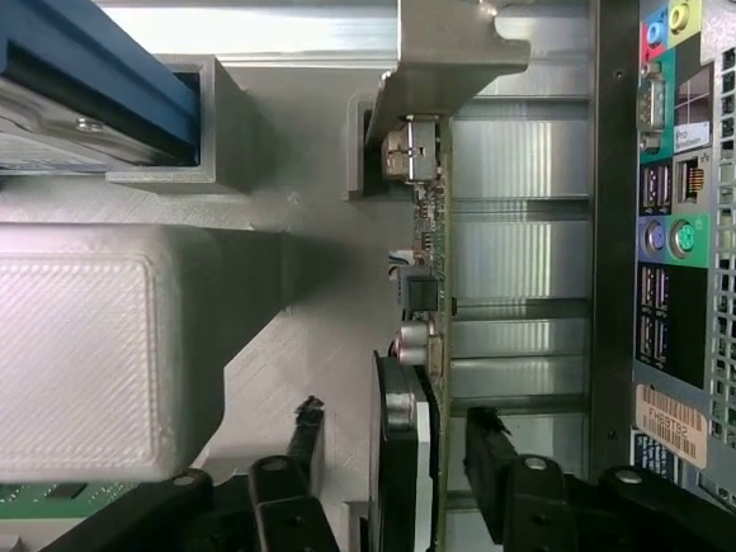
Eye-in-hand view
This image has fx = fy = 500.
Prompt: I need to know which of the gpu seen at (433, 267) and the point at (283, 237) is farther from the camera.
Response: The point at (283, 237)

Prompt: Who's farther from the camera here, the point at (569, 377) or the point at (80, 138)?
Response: The point at (569, 377)

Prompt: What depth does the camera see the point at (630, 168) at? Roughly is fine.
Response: 179 millimetres

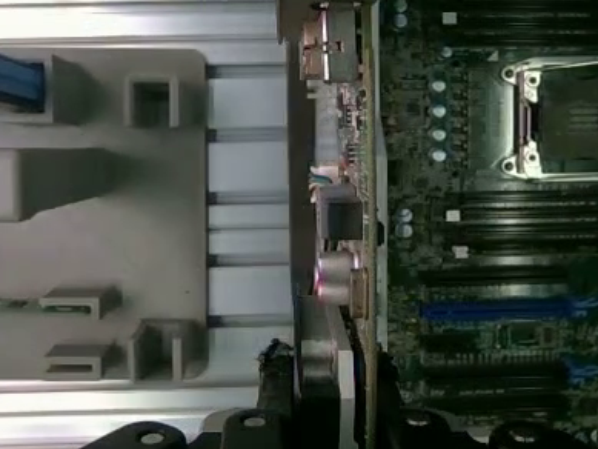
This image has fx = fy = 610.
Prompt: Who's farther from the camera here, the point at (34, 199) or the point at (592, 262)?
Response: The point at (592, 262)

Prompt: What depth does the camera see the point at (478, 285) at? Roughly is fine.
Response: 373 millimetres

